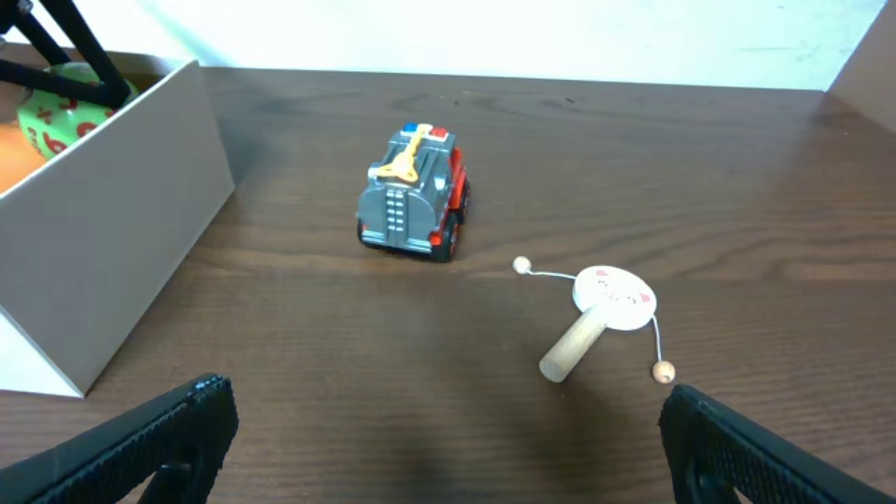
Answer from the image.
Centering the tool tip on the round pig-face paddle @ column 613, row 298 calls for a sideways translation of 10.1 centimeters to the right.
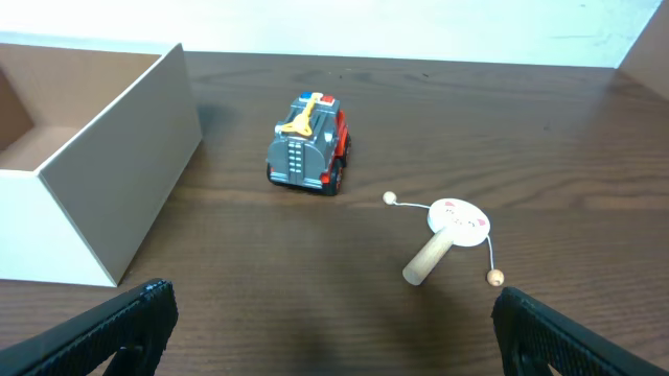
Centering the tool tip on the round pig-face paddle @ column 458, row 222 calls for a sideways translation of 10.1 centimeters to the right.
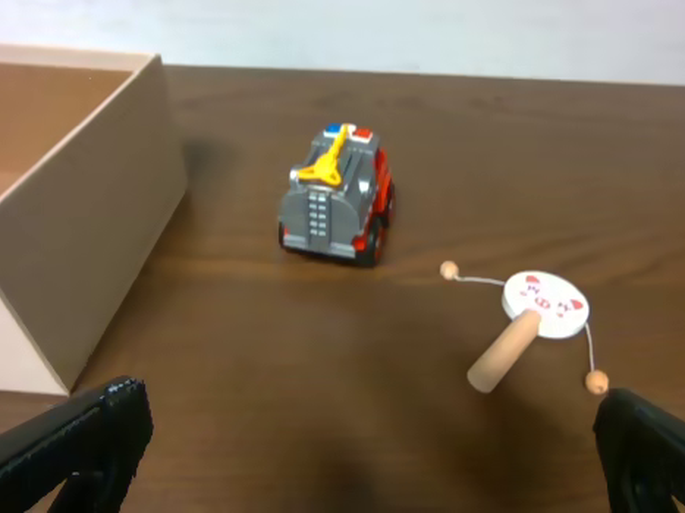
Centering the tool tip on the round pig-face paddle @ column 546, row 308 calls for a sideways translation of 10.2 centimeters to the right.
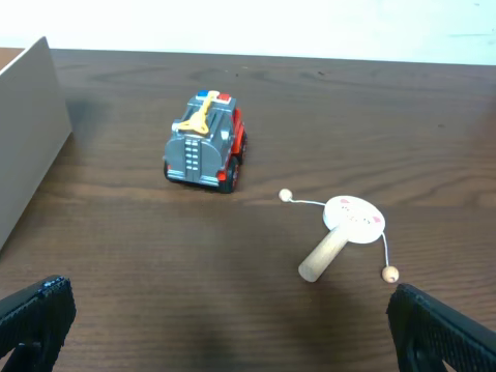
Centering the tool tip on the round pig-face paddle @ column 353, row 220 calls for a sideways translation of 10.1 centimeters to the right.
